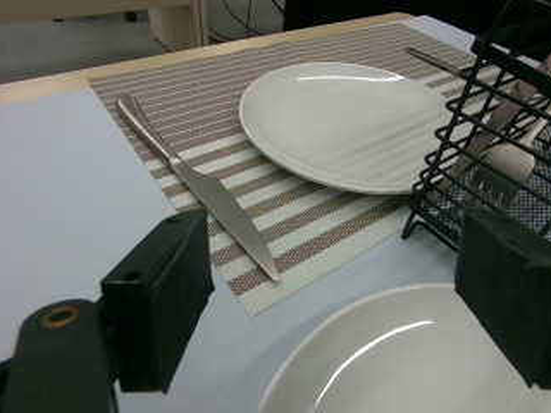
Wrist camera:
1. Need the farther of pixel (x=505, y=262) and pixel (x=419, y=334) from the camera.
pixel (x=419, y=334)
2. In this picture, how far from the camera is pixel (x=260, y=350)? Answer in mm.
186
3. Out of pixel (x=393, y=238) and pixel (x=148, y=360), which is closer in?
pixel (x=148, y=360)
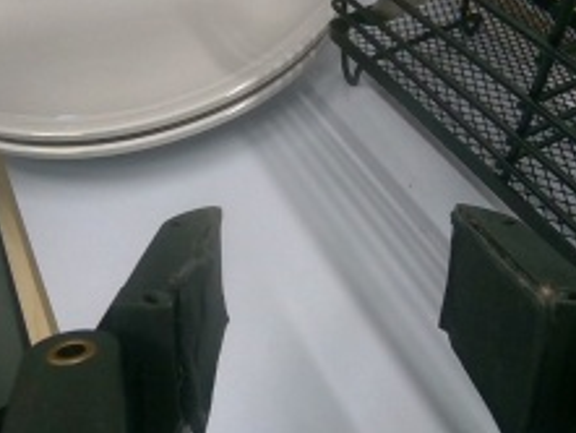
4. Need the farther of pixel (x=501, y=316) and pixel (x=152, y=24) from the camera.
pixel (x=152, y=24)
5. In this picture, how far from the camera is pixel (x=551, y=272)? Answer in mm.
76
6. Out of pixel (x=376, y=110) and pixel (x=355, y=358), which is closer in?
pixel (x=355, y=358)
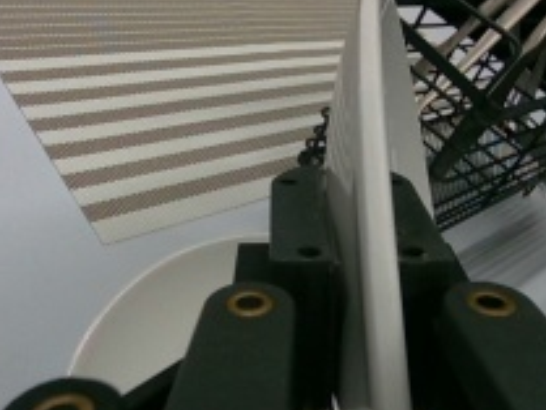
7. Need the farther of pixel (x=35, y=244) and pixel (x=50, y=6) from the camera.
pixel (x=50, y=6)
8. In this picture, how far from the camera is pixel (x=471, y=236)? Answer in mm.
370
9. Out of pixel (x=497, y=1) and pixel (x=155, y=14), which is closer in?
pixel (x=497, y=1)
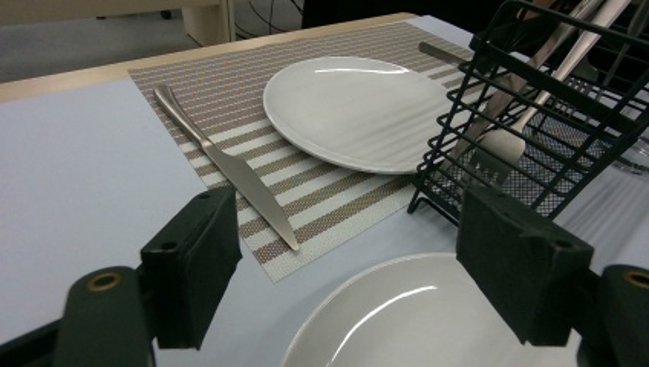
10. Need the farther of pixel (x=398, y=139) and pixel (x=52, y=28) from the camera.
pixel (x=52, y=28)
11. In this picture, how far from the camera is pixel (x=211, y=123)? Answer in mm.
302
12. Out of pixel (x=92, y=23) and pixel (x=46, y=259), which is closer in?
pixel (x=46, y=259)
